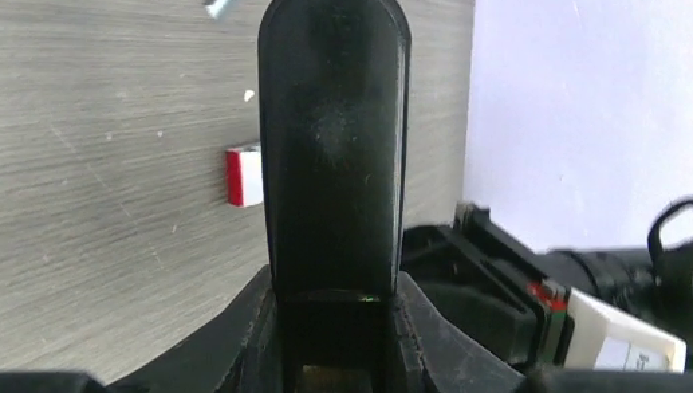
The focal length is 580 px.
What distance separates the spot at pixel (459, 250) from the camera in centimeters? 28.9 centimetres
Distance of the spot at pixel (184, 65) from the lens in centimeters? 33.0 centimetres
Relative to the camera, is the spot at pixel (558, 156) nearer than the spot at pixel (22, 205)? no
How far back from the lens is the spot at pixel (136, 86) in centimeters? 30.0 centimetres
